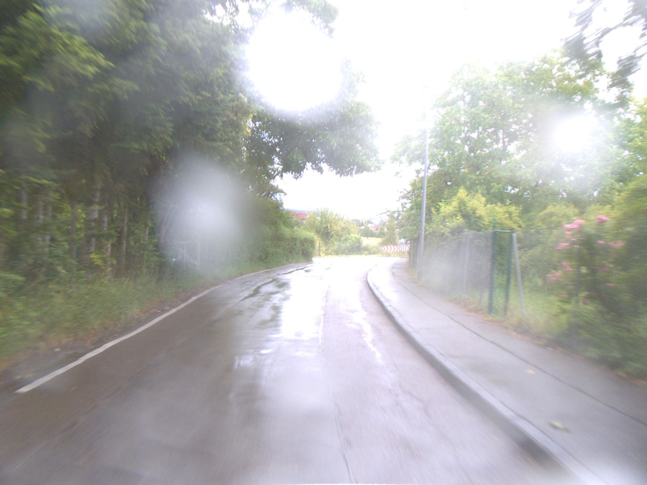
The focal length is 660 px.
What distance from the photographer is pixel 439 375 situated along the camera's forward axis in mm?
7613

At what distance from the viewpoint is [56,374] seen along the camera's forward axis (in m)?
7.23

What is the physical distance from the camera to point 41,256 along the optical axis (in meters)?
8.83

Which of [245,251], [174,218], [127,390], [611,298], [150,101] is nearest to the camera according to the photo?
[127,390]

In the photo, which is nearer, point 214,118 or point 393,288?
point 214,118

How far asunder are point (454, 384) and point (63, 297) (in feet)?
17.2

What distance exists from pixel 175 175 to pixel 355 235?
59.5m

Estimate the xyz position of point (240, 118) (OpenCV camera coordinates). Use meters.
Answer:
(-1.65, -2.35, 13.18)

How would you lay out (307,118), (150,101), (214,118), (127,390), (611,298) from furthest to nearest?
1. (307,118)
2. (214,118)
3. (150,101)
4. (611,298)
5. (127,390)

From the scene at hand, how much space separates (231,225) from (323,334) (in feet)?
44.8

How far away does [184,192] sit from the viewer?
17985 mm

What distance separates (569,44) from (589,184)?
1784 centimetres

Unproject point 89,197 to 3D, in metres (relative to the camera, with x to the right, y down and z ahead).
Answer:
(-4.37, -0.80, 12.31)

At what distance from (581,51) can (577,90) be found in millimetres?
23999

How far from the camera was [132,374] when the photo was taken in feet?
23.8

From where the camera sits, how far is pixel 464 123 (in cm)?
2674

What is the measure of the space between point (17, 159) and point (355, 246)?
212 feet

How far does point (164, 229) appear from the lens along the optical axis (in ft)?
57.8

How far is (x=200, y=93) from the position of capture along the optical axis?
11799 mm

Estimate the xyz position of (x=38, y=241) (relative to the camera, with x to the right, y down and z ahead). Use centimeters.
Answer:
(-388, -1, 898)

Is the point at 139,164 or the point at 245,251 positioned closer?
the point at 139,164

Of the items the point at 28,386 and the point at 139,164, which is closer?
the point at 28,386

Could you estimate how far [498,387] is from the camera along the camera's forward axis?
6503mm
